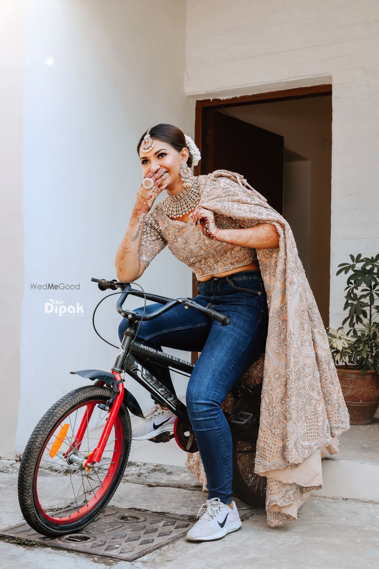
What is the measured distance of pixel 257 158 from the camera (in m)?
5.30

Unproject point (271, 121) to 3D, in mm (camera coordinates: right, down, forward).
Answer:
(819, -1622, 5984)

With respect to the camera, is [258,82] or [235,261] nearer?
[235,261]

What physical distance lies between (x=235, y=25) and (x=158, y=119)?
0.86m

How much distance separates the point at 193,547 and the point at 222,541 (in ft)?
0.37

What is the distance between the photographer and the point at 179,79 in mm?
4422

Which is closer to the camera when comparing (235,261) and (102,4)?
(235,261)

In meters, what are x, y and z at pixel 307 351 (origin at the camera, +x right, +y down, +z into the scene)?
(0.44, 0.25, 2.21)

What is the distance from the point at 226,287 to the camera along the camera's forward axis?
230 centimetres

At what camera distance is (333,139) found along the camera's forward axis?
3.89m

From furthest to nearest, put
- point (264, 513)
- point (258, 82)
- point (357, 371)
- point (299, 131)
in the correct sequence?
point (299, 131), point (258, 82), point (357, 371), point (264, 513)

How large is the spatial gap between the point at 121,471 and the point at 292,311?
35.4 inches

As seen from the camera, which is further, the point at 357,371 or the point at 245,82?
the point at 245,82

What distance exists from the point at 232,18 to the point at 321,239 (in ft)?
11.0

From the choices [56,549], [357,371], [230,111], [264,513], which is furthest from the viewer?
[230,111]

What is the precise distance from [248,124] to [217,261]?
3.18 meters

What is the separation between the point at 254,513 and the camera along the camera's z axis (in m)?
2.44

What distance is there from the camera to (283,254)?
217 cm

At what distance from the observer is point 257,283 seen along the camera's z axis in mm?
2311

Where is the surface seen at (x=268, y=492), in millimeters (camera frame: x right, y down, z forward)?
(293, 765, 2209)

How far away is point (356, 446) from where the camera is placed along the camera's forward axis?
2.99 metres

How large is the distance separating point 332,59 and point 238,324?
244 centimetres

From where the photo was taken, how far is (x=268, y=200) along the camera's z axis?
5.54m
